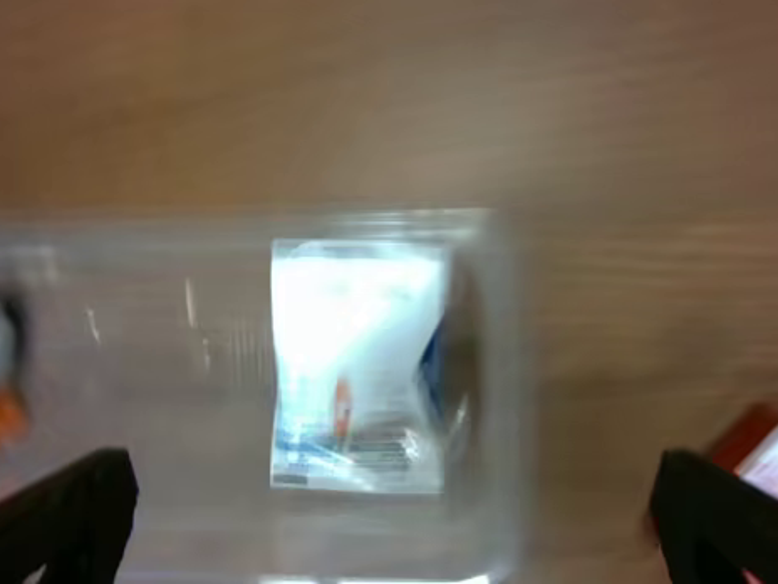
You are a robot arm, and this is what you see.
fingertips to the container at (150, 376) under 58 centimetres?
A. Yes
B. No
A
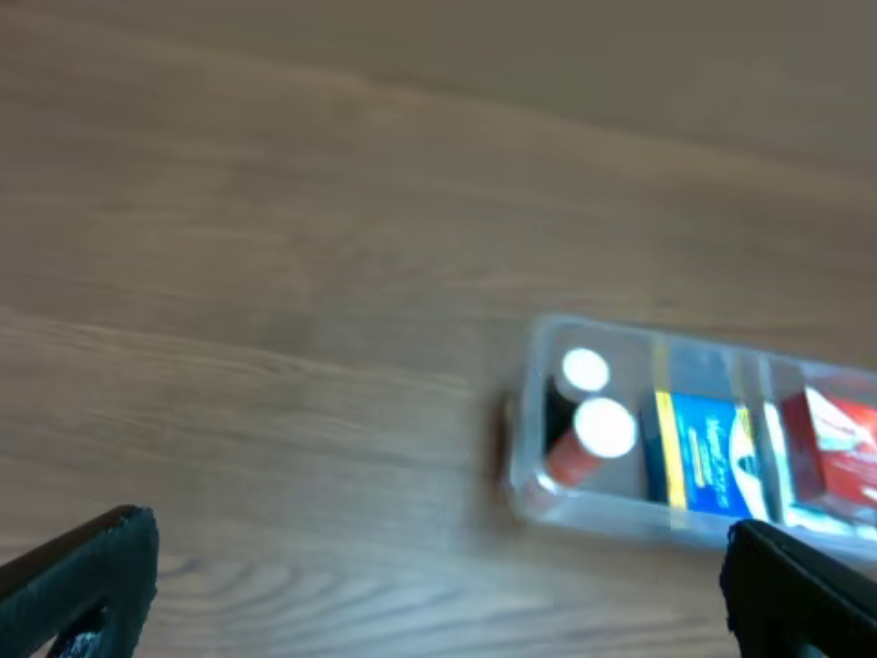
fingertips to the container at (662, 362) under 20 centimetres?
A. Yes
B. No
B
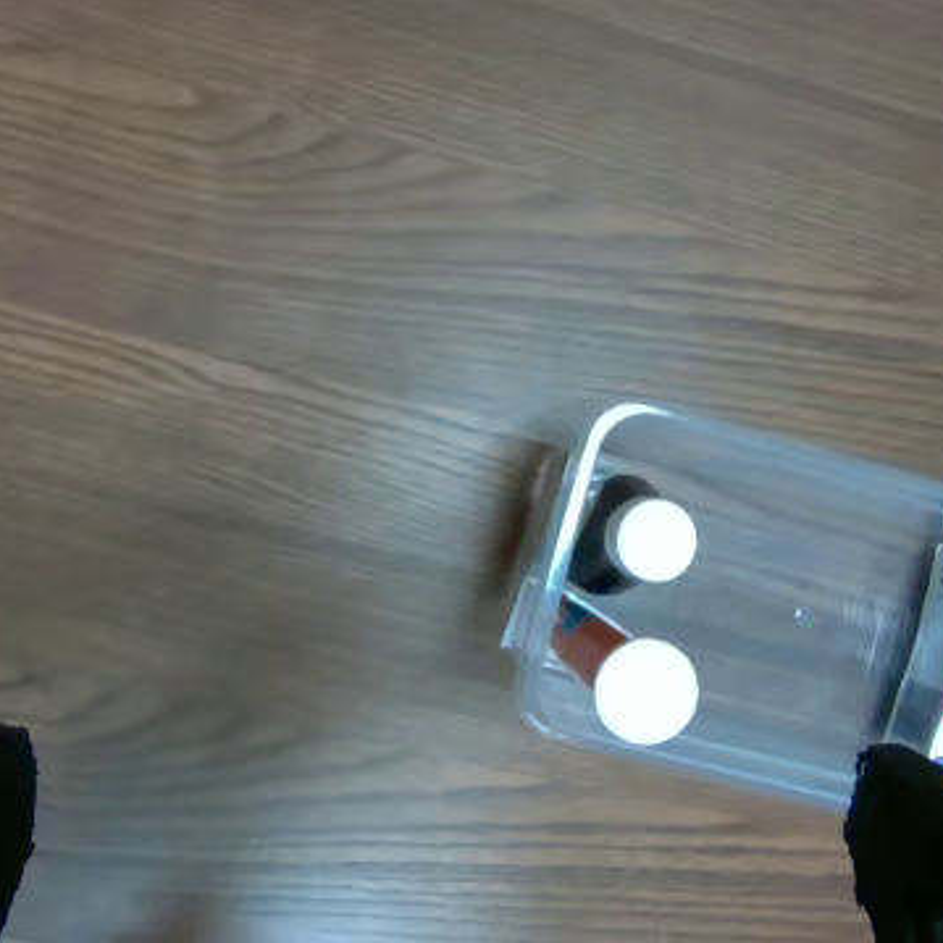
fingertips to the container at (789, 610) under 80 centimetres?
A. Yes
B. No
A
